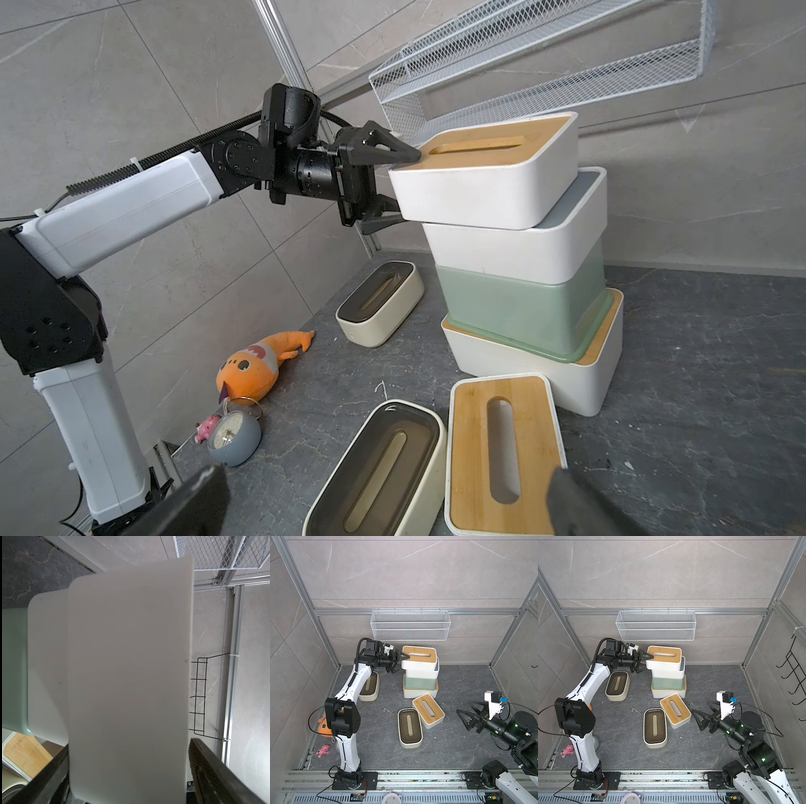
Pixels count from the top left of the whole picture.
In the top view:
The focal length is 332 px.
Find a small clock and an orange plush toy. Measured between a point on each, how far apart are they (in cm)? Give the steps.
Small clock: pixel (234, 437), depth ≈ 57.7 cm
Orange plush toy: pixel (253, 365), depth ≈ 65.9 cm
Difference across the image ≈ 9.9 cm
Depth difference = 65.9 − 57.7 = 8.2 cm
Distance = √(difference across the image² + depth difference²) = √(9.9² + 8.2²) = 12.9 cm
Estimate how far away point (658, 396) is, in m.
0.40
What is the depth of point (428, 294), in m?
0.74
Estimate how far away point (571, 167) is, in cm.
33.1
